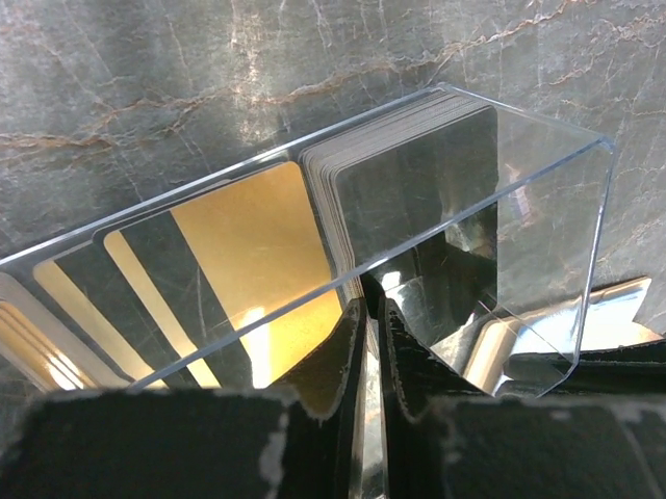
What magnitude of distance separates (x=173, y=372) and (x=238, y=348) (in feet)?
0.07

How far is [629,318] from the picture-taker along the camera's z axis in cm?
29.8

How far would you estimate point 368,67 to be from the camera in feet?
0.43

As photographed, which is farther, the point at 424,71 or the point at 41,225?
the point at 424,71

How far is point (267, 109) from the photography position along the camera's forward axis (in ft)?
0.41

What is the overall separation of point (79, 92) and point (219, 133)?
0.104ft

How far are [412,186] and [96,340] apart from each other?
10.1cm

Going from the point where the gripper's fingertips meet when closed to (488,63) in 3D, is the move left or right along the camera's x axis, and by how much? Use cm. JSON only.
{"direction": "right", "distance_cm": 4.0}

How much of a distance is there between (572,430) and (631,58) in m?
0.20

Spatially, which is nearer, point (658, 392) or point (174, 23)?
point (174, 23)

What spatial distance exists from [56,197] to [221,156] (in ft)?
0.13

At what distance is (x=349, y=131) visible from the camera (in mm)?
137

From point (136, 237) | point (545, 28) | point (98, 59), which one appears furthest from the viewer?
point (545, 28)

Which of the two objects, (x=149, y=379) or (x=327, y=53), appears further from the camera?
(x=149, y=379)

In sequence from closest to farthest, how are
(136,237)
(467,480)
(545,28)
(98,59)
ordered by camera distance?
1. (467,480)
2. (98,59)
3. (136,237)
4. (545,28)

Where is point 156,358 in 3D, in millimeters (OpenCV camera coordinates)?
(-54, 33, 144)

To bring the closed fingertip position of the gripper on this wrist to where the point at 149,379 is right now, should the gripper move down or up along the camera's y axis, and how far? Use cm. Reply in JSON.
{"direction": "down", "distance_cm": 2.2}

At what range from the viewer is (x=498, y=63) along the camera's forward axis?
15.0cm

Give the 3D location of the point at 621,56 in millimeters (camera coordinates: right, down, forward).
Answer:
(118, -79, 173)

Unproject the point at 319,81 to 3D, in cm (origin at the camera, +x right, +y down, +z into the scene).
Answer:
(-0.3, -4.7, 12.8)

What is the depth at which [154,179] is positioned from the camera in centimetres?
12.3

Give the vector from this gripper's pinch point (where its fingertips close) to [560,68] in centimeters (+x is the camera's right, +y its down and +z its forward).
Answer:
(7.3, -8.8, 1.4)

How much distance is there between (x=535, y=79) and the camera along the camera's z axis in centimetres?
16.0

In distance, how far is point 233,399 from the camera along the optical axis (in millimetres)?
34

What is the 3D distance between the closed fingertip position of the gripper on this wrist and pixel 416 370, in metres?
0.06

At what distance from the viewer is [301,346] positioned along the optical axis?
170mm

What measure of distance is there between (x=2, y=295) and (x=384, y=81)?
0.381 ft
